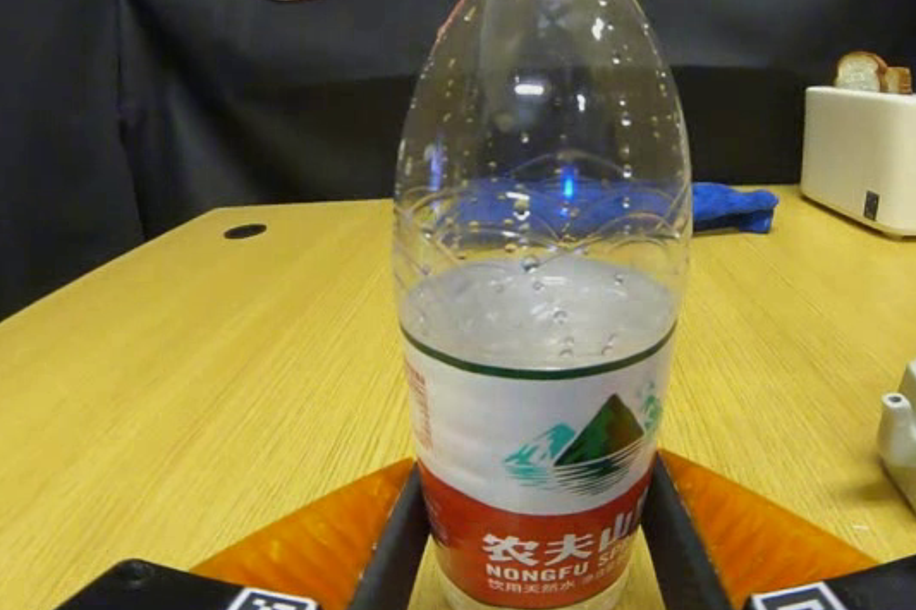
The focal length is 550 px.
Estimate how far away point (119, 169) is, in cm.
68.1
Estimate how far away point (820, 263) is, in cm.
42.1
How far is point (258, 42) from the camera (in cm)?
66.1
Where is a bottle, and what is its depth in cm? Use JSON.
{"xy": [542, 170], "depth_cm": 8.8}
